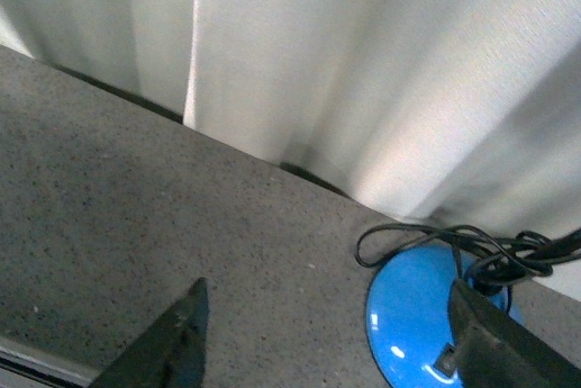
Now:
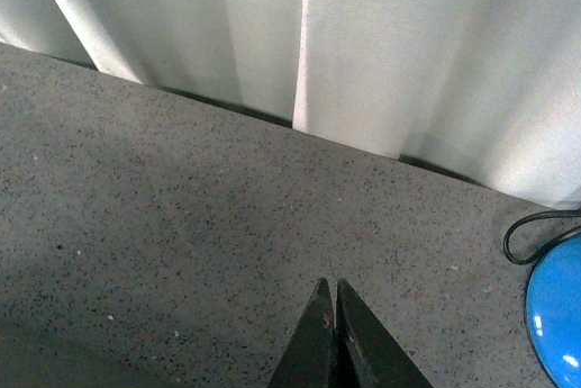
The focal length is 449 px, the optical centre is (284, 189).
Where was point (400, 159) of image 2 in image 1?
[280, 165]
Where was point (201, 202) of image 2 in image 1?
[80, 183]
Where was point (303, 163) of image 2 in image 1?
[188, 158]
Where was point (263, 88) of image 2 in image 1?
[158, 82]
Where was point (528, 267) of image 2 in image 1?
[373, 270]
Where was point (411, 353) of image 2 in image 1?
[263, 339]
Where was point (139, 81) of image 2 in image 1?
[31, 55]
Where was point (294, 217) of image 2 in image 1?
[172, 207]
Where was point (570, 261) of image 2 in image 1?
[406, 267]
